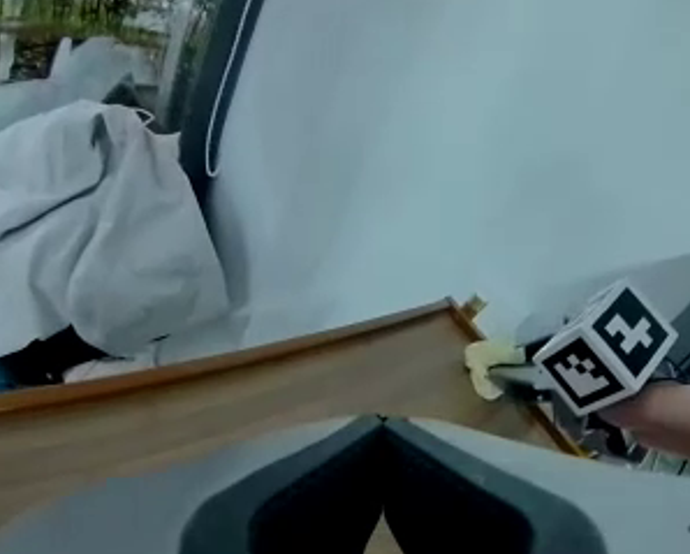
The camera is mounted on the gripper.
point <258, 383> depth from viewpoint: 0.284 meters
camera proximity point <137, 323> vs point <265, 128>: point <137, 323>
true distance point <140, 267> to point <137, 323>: 0.069 meters
